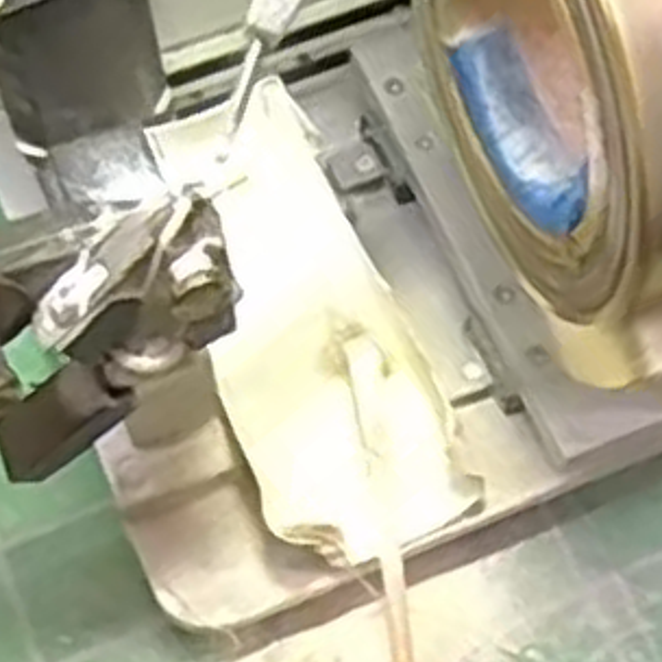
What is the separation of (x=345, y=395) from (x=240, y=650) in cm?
7.3

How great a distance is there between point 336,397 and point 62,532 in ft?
0.281

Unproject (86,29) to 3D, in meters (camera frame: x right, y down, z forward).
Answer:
(-0.058, -0.071, 0.333)

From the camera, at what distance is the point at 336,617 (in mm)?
358

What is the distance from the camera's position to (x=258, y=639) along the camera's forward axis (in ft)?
1.145

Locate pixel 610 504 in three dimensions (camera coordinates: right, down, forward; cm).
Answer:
(7.9, 4.9, 37.3)

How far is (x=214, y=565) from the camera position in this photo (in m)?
0.344

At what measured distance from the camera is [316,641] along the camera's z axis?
1.163 feet

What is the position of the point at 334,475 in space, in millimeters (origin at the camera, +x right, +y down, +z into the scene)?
(1, 38, 346)

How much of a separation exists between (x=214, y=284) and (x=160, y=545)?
121mm

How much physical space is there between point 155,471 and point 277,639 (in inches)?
2.21

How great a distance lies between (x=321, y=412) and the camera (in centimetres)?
35.5

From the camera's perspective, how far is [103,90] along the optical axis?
0.348 metres

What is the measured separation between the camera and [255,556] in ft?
1.127

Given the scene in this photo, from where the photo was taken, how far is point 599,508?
373 mm

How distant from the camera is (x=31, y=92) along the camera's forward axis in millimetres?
342

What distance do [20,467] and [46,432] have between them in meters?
0.015
